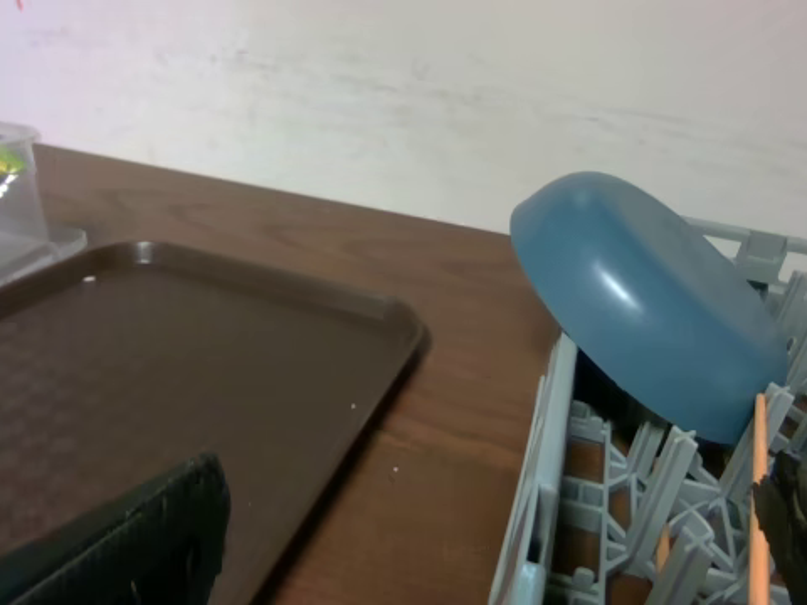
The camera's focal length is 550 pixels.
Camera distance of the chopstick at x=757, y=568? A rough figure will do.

It's 22cm away.

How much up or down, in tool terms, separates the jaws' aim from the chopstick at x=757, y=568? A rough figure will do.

Estimate: 12cm down.

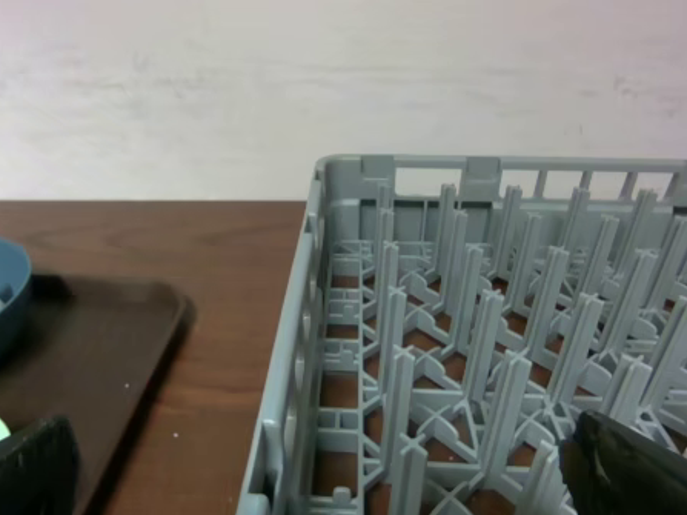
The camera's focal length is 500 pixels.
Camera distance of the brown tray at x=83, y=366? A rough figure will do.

It's 37cm away.

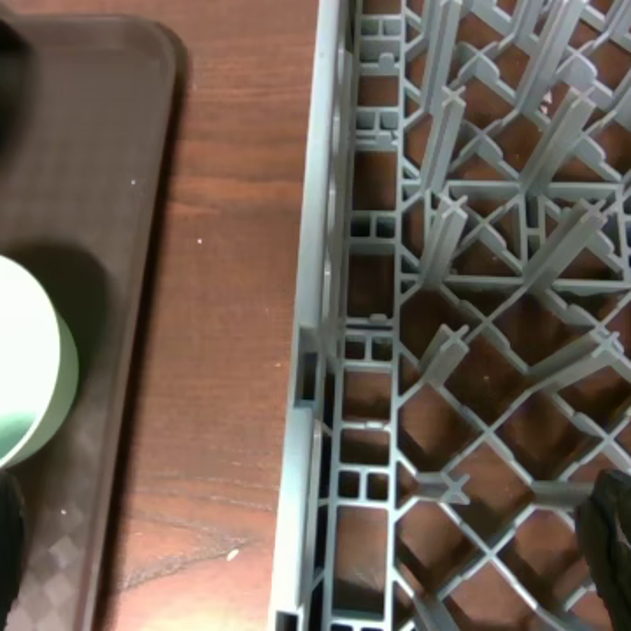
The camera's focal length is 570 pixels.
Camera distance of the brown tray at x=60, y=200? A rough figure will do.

It's 36cm away.

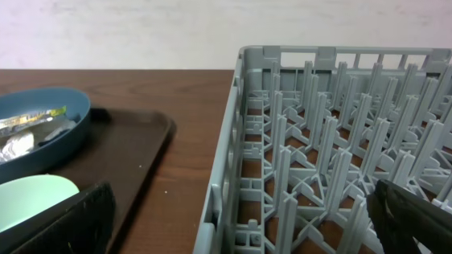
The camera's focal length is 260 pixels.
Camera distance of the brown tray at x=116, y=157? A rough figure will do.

It's 36cm away.

